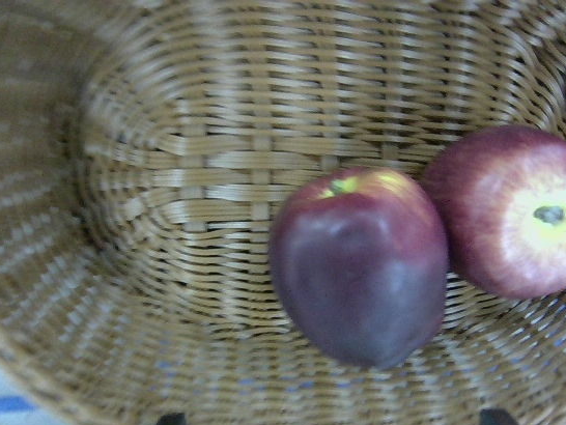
**Pushed sideways the long way to the frame's border, which border does the red apple seen at (526, 204) hit, right or left?**
left

**If sunlight bounced off a mirror at the red apple seen at (526, 204) and landed on the dark maroon apple seen at (360, 259), which way in the frame would the reflected light travel, left or right?**
left

